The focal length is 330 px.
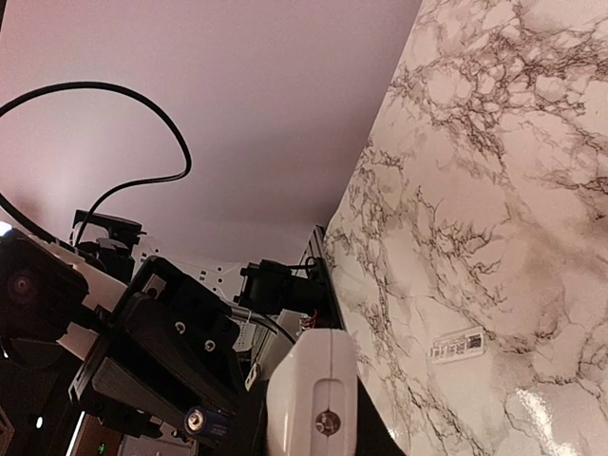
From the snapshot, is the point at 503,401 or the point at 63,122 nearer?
the point at 503,401

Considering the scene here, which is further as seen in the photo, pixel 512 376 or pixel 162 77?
pixel 162 77

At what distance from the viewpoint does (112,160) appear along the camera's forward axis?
0.640 meters

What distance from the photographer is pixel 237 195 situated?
0.715 meters

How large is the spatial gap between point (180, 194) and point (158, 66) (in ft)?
0.932

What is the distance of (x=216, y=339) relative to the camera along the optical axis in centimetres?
16.7

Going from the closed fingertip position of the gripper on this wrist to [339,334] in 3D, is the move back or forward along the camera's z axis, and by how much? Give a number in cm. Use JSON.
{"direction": "back", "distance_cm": 2.1}

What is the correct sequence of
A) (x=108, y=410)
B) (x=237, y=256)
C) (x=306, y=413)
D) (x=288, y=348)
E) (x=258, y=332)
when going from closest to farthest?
(x=306, y=413), (x=108, y=410), (x=288, y=348), (x=237, y=256), (x=258, y=332)

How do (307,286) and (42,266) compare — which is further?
(307,286)

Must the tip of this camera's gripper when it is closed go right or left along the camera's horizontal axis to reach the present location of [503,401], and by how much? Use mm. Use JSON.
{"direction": "right", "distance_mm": 143}

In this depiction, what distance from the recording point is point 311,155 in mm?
674

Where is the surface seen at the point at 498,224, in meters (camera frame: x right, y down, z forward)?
(0.167, -0.001, 0.236)

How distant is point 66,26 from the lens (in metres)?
0.480

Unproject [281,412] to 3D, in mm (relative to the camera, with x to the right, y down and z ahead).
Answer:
(-3, 40, 62)

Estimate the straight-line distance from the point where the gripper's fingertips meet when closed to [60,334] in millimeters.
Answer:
112

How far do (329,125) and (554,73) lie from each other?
48.1 centimetres

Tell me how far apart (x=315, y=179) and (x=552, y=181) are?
21.29 inches

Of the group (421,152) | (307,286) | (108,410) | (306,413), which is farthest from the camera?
(307,286)

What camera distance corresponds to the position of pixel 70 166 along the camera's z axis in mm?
635

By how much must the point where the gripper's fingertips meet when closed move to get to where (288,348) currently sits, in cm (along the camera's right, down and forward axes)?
(-2.0, 21.6, 58.9)

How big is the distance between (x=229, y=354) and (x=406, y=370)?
211mm

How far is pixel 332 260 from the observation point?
589 millimetres

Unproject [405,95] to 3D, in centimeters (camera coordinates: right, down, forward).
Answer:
(17.3, -20.7, 47.5)

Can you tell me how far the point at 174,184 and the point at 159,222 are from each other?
0.372 ft

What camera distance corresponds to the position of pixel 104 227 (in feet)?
1.528

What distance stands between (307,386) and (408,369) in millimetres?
275

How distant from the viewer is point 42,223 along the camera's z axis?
70.9 cm
